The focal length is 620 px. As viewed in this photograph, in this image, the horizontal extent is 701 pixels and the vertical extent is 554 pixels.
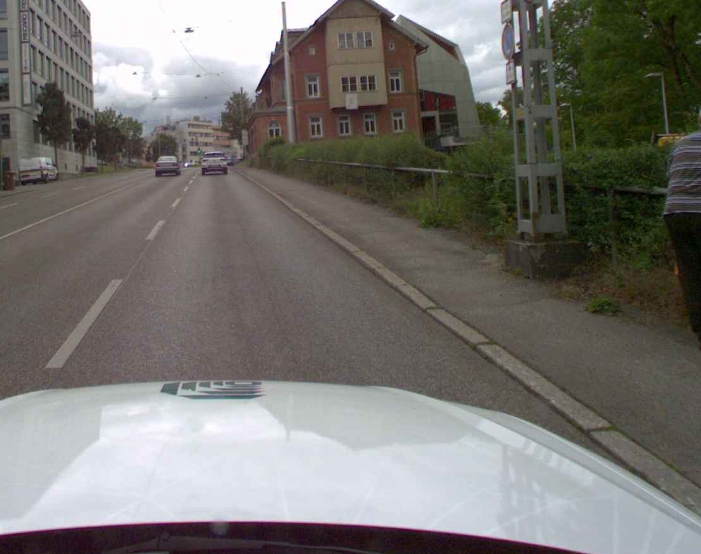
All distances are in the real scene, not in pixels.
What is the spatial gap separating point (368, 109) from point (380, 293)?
4575 centimetres

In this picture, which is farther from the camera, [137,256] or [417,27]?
[417,27]

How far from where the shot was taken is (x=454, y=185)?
10556mm

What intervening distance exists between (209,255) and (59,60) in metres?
61.2

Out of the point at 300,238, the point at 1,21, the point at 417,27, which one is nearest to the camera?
the point at 300,238

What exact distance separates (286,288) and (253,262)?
1.57 meters

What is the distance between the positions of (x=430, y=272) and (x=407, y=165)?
619 cm

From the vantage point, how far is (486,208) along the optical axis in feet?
31.2

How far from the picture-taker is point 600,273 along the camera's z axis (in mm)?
6661

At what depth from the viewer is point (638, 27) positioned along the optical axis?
3391 centimetres

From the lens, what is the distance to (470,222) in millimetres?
9784

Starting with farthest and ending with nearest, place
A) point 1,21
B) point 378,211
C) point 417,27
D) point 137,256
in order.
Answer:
point 417,27 → point 1,21 → point 378,211 → point 137,256

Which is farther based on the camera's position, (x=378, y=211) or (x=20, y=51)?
(x=20, y=51)

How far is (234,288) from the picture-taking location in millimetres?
6862

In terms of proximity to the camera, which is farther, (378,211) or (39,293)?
(378,211)

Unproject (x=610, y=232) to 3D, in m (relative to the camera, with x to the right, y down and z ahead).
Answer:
(2.47, -0.51, 6.93)

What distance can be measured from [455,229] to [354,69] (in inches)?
1611

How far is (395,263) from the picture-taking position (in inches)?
315

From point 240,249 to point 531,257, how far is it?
4.25m

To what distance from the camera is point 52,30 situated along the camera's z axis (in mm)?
55935

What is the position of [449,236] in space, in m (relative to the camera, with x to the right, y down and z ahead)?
(1.40, -0.65, 9.98)

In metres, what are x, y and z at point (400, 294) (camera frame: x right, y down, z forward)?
(0.46, 0.15, 6.88)

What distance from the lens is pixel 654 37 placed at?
36866mm
